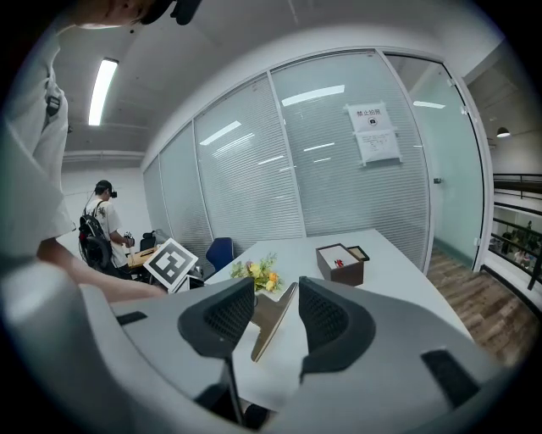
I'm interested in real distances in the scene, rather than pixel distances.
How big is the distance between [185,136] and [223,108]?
0.749 meters

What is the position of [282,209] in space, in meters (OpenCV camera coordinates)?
(0.081, -0.059, 1.102)

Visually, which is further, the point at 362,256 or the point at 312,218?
the point at 312,218

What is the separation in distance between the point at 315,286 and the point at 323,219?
0.974 metres

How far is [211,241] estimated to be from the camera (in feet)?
5.087

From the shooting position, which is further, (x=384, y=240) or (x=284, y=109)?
(x=284, y=109)

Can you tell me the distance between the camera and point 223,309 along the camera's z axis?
68 millimetres

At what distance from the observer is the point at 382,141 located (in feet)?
2.269

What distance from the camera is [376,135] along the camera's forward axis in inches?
27.47

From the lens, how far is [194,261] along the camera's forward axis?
0.573 ft

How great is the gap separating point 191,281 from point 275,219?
99.8 centimetres

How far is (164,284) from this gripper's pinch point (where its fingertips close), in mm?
151

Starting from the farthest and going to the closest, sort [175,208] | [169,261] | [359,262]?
[175,208], [359,262], [169,261]

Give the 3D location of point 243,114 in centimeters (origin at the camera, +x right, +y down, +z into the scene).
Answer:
(-29.6, -101.9, 106.8)

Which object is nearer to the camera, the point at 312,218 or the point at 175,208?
the point at 312,218

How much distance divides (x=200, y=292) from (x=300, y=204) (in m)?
0.997

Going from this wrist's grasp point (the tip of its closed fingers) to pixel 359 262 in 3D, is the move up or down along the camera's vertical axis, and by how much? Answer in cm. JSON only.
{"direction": "down", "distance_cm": 10.3}

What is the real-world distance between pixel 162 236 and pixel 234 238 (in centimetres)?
204.9

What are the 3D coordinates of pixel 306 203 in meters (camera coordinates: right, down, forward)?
(0.275, -0.103, 1.016)

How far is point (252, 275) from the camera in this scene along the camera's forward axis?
50.2cm

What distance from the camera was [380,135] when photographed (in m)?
0.685

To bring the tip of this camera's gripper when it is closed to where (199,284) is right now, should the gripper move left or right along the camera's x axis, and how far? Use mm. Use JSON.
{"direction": "left", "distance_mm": 106}

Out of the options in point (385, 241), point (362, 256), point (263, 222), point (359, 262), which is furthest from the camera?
point (263, 222)

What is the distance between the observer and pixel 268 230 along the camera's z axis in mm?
1192

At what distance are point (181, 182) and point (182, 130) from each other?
78.4 centimetres

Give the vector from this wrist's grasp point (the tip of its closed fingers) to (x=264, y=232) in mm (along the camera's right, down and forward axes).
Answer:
(-73, 101, 1107)

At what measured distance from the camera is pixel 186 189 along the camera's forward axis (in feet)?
5.169
